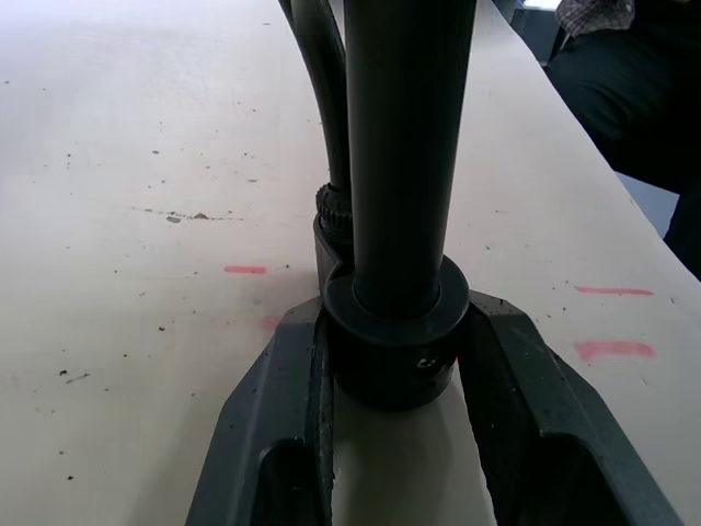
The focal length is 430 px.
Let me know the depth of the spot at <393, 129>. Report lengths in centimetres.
about 5.8 cm
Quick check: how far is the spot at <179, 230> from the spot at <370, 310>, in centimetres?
about 7.8 cm
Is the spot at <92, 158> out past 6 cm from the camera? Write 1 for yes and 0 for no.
1
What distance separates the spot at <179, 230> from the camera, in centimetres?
about 13.0 cm
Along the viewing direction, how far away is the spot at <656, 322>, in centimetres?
about 11.9 cm
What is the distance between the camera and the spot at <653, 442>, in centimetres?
about 9.5 cm
